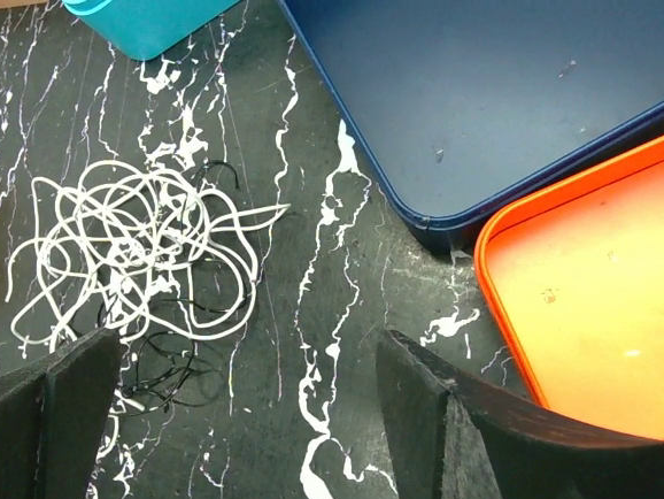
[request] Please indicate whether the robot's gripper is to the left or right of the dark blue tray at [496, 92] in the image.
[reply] Left.
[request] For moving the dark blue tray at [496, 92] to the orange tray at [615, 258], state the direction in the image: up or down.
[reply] Down.
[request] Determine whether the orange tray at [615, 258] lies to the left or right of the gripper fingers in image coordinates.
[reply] Right.
